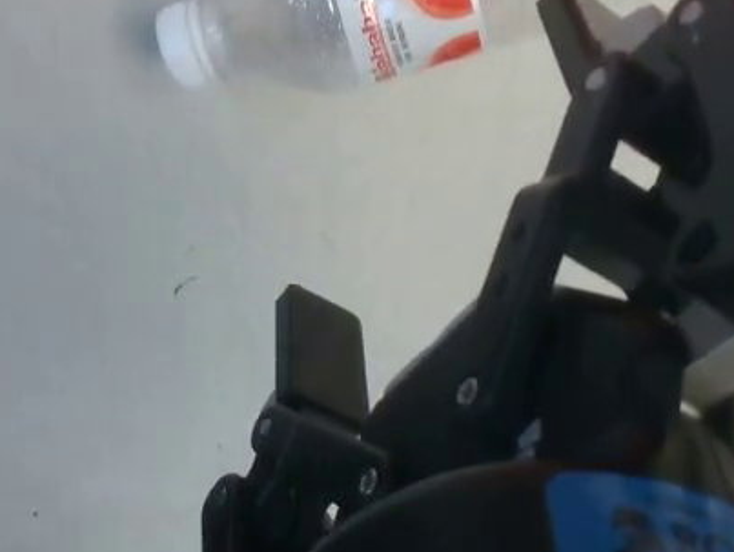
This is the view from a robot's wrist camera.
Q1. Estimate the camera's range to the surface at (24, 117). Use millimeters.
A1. 492 mm

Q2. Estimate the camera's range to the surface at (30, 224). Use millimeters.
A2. 530 mm

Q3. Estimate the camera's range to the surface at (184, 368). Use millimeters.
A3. 601 mm

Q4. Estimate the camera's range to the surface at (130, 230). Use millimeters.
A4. 537 mm

